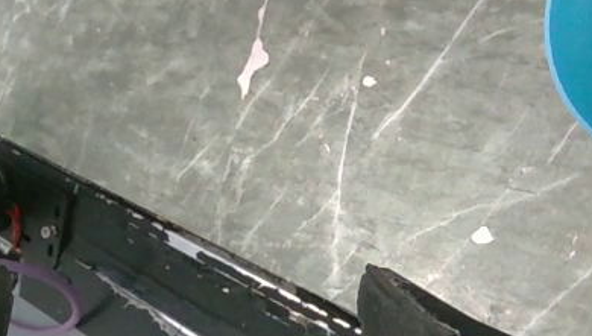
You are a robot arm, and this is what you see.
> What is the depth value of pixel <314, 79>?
40.7 cm
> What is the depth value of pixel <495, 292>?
35.7 cm
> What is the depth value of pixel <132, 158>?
48.9 cm
